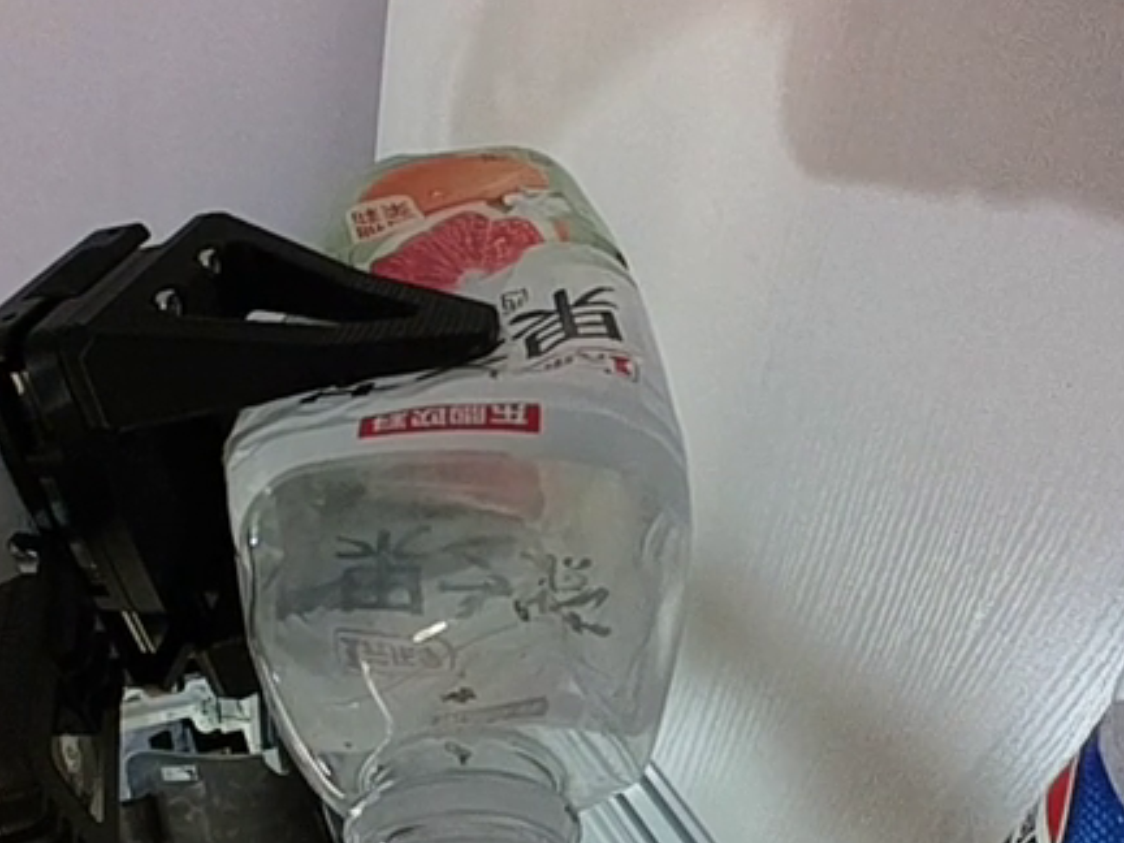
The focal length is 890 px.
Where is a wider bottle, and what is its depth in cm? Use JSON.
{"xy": [464, 534], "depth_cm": 12.9}
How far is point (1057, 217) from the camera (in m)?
0.213
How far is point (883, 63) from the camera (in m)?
0.261
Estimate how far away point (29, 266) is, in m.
0.691
